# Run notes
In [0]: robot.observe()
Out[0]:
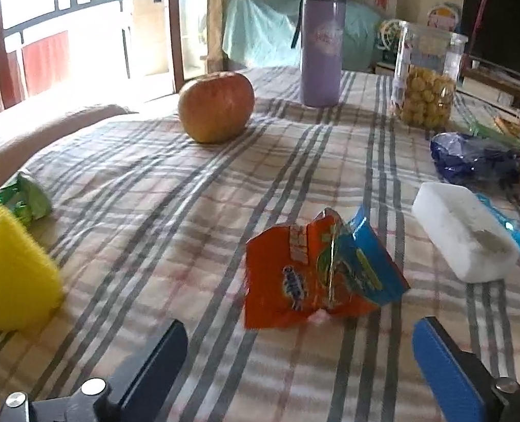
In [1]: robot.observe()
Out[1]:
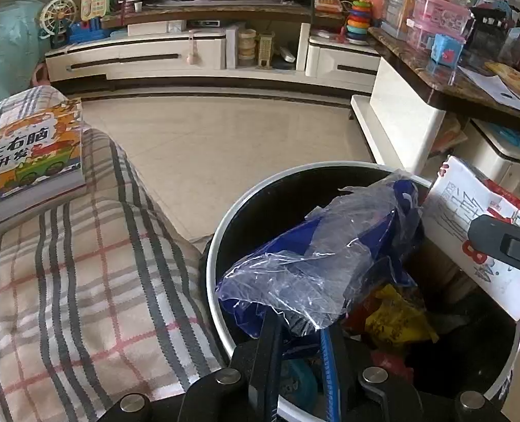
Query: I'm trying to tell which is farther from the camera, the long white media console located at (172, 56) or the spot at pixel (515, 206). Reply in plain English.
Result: Comparing the spot at pixel (515, 206) and the long white media console located at (172, 56), the more distant object is the long white media console located at (172, 56).
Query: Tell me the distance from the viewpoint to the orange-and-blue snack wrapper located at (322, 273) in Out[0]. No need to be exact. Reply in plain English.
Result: The orange-and-blue snack wrapper located at (322, 273) in Out[0] has a depth from the camera of 14 centimeters.
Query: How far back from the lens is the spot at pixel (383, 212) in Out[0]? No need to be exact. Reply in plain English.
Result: The spot at pixel (383, 212) in Out[0] is at a depth of 22 centimeters.
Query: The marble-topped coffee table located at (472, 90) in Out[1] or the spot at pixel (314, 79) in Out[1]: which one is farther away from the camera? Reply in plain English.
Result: For the marble-topped coffee table located at (472, 90) in Out[1] versus the spot at pixel (314, 79) in Out[1], the deeper object is the spot at pixel (314, 79) in Out[1].
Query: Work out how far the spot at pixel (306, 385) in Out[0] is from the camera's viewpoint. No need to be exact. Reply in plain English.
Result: In camera coordinates, the spot at pixel (306, 385) in Out[0] has a depth of 13 centimeters.
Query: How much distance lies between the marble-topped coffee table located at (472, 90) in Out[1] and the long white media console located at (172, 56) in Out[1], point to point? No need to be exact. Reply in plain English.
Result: Measured in 3D, the distance from the marble-topped coffee table located at (472, 90) in Out[1] to the long white media console located at (172, 56) in Out[1] is 137 centimeters.
